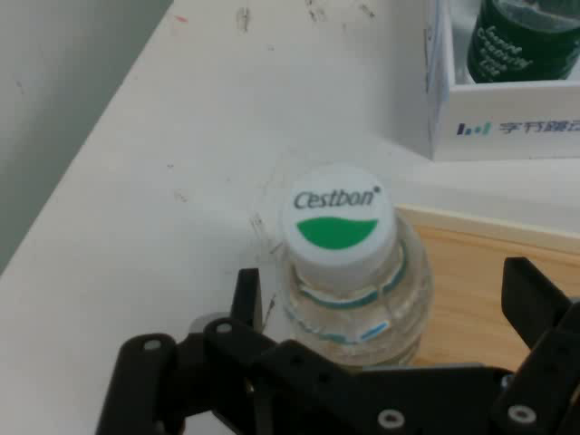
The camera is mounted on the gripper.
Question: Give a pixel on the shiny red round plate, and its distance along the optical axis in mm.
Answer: Can't see any shiny red round plate

